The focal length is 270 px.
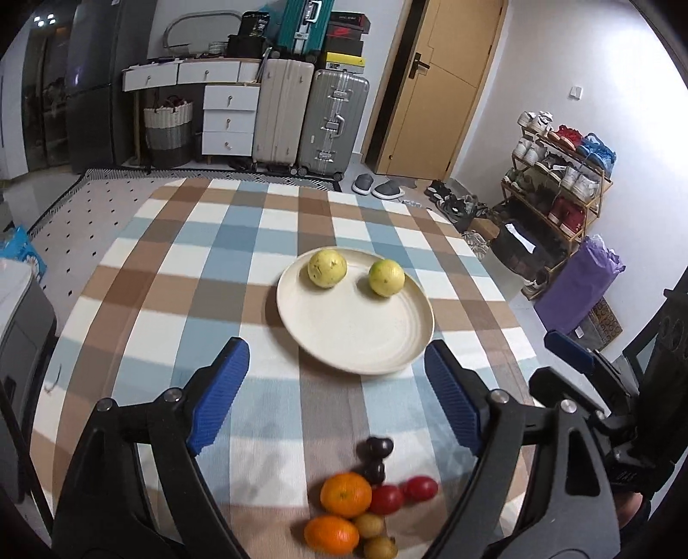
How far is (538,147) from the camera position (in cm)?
128.8

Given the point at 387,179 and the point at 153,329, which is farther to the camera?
the point at 387,179

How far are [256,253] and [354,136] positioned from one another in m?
1.733

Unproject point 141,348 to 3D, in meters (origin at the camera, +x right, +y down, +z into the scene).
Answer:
(-0.210, 0.084, 0.217)

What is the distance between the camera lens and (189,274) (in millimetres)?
313

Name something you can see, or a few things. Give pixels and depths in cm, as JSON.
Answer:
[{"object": "cream plate", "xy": [356, 343], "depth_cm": 29.6}]

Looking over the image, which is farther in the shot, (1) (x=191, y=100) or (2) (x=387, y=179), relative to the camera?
(2) (x=387, y=179)

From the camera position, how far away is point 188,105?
1.506 m

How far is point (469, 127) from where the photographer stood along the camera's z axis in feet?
8.064

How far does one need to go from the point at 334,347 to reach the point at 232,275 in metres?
0.164

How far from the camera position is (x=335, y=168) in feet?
6.395

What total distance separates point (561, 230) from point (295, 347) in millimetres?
1741

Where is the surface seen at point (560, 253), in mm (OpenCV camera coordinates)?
(1486, -109, 1285)

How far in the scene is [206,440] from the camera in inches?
2.71

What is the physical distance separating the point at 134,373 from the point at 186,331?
0.080 m

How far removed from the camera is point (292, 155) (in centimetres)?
185.1

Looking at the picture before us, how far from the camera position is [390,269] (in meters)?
0.343

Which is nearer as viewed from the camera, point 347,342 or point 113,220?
point 347,342
